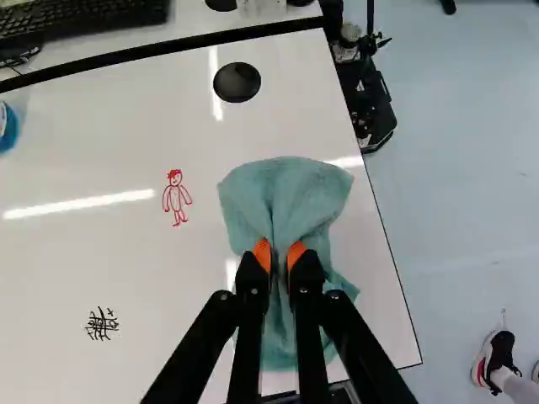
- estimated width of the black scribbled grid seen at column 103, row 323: 4.9 cm
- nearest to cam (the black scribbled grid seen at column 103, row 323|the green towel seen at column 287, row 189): The green towel
